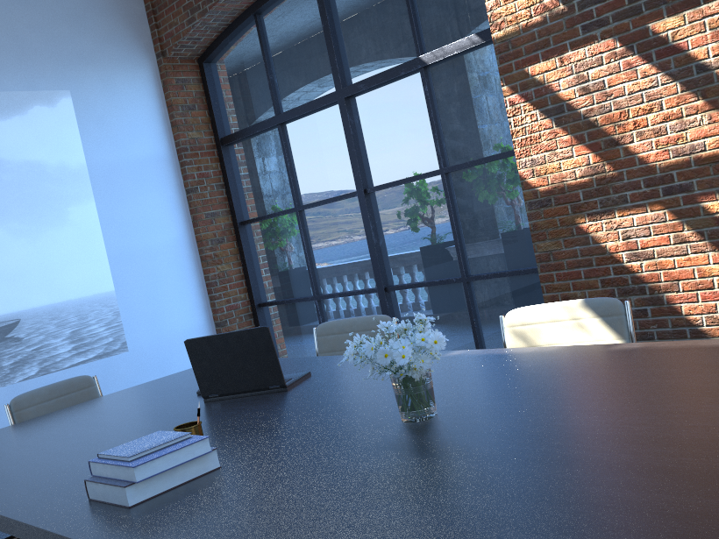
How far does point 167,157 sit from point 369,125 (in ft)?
7.20

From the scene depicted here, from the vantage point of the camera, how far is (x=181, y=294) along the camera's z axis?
7341 mm

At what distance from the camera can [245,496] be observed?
6.14ft

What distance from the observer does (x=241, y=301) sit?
7.69 metres

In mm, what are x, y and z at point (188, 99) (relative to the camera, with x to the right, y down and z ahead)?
(-1655, -1649, 7516)

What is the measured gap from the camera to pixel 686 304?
4297 millimetres

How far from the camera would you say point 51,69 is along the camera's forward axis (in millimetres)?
6685

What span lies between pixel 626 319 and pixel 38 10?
5784 mm

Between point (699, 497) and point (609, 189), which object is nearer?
point (699, 497)

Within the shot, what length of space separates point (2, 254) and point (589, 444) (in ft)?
18.5

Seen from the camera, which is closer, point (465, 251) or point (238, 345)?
point (238, 345)

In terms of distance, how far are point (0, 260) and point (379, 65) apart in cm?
342

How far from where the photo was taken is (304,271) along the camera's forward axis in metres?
7.22

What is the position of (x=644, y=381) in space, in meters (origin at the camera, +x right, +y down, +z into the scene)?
(0.79, 0.31, 2.17)

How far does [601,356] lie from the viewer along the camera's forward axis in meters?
2.59

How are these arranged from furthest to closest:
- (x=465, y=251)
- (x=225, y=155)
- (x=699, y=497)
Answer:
(x=225, y=155) > (x=465, y=251) > (x=699, y=497)

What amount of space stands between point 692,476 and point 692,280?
306 cm

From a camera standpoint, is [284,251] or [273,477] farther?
[284,251]

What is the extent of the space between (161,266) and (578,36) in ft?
14.3

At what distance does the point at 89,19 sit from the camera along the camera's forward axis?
699cm

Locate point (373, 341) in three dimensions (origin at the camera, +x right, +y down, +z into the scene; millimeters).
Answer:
(41, 207, 2232)

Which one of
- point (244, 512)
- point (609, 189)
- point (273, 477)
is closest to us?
point (244, 512)

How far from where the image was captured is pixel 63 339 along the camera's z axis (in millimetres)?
6501
